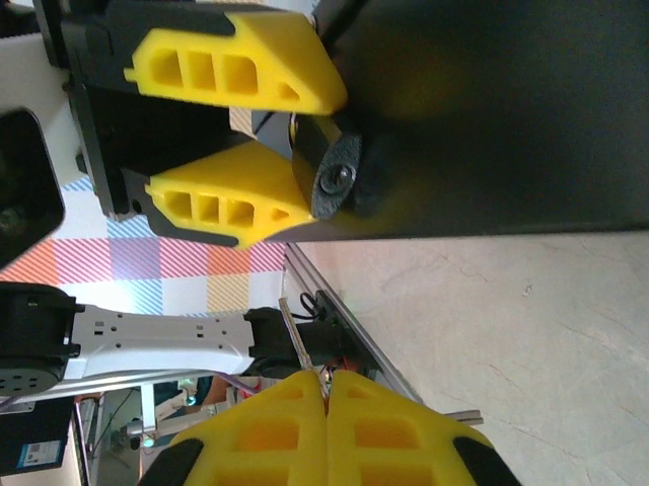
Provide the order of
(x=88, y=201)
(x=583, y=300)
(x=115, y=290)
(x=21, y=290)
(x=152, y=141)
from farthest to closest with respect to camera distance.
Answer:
(x=115, y=290), (x=88, y=201), (x=21, y=290), (x=583, y=300), (x=152, y=141)

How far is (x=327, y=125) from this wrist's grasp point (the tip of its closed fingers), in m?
0.073

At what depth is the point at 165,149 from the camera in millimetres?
164

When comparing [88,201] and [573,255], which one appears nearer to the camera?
[573,255]

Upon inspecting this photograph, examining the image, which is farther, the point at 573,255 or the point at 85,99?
the point at 573,255

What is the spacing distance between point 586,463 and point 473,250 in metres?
0.158

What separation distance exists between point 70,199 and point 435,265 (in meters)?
0.616

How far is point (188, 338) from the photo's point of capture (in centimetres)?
45.0

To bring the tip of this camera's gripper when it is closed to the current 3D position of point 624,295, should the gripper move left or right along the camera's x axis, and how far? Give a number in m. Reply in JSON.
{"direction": "right", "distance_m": 0.165}

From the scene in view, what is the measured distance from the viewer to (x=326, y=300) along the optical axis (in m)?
0.617

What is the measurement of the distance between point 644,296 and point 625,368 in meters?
0.042

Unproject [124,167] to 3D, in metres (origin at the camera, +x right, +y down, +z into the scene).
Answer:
(-0.074, -0.029, 0.150)

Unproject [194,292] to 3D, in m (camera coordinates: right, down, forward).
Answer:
(-0.257, 0.098, 0.814)

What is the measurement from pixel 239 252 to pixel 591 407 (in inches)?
26.57

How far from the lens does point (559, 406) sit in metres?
0.256

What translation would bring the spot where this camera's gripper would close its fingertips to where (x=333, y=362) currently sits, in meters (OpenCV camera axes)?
(0.017, 0.129, 0.459)

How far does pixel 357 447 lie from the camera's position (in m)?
0.062

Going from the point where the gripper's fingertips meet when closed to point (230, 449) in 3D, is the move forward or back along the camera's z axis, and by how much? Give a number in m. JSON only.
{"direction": "back", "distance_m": 0.031}

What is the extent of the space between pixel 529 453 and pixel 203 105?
306 mm

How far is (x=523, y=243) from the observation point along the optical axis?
278 mm

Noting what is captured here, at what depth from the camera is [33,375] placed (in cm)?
35.3

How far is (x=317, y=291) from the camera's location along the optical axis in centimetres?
64.6

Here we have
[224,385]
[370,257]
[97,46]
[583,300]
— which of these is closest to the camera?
[97,46]

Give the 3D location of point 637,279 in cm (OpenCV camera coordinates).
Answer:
(16.9, 1.9, 21.0)

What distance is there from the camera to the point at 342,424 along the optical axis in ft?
0.220

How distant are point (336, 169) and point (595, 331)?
206 mm
